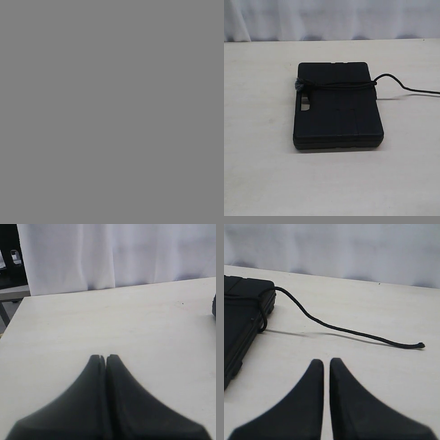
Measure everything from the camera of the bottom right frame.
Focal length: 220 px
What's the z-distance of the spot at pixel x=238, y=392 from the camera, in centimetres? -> ~31.6 centimetres
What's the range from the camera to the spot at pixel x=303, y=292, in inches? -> ~23.3 inches
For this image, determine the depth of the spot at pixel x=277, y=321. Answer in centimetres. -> ~46.6 centimetres
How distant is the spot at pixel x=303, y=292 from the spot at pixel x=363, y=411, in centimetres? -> ~54.6 centimetres
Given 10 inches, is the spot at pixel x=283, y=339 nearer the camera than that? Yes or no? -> no
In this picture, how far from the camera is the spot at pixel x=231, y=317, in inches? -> ~14.3 inches
